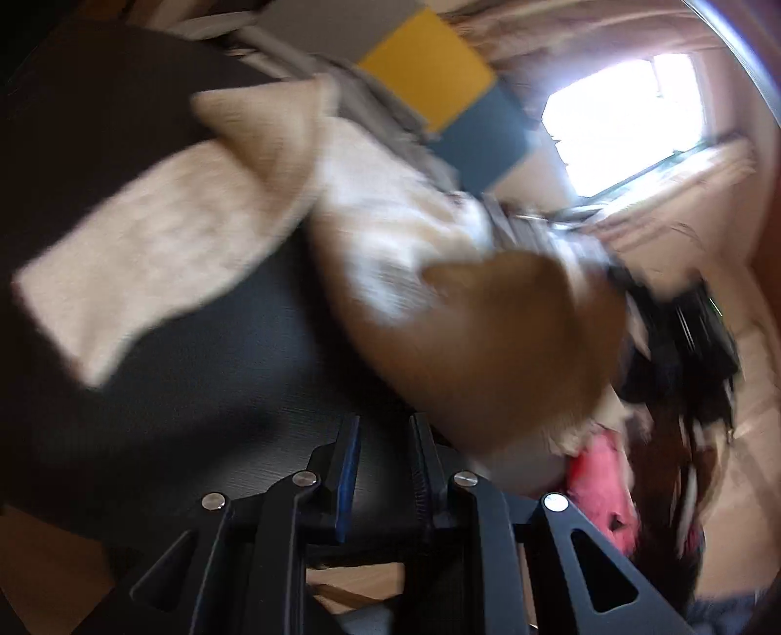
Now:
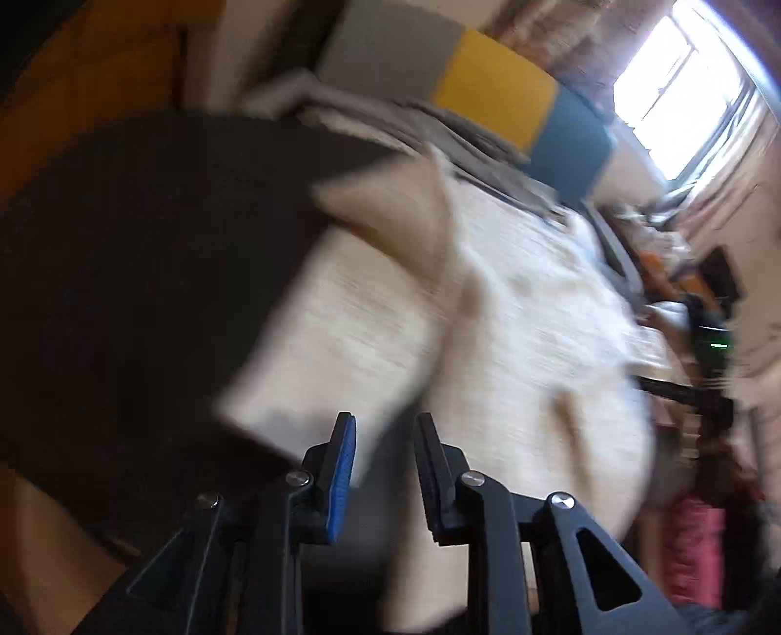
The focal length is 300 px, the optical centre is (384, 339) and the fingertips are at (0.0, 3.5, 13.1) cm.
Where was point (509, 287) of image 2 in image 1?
[370, 219]
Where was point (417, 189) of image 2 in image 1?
[292, 107]
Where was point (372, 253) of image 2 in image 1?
[228, 162]
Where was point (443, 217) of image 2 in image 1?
[312, 138]
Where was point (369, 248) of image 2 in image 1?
[228, 157]
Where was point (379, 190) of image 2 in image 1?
[253, 100]
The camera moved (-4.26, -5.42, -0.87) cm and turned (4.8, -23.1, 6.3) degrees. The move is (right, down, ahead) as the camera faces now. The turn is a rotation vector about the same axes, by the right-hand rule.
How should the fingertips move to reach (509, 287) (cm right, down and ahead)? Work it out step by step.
Match in image 1: (370, 219)
Lens distortion: too large to triangulate
Depth ≈ 28.3 cm
Right of the camera ≈ 12.8 cm
Down from the camera ≈ -5.3 cm
Offset = (right, down, depth) - fingertips = (12.8, -5.3, 28.3) - (0.0, 3.5, 13.1) = (12.8, -8.8, 15.2) cm
Between the fingers? no
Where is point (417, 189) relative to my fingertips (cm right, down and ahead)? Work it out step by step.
Match in image 1: (292, 107)
Lens distortion: too large to triangulate
Depth ≈ 21.7 cm
Right of the camera ≈ 2.7 cm
Down from the camera ≈ -12.0 cm
Offset = (right, down, depth) - fingertips = (2.7, -12.0, 21.7) - (0.0, 3.5, 13.1) = (2.7, -15.5, 8.6) cm
Between the fingers? no
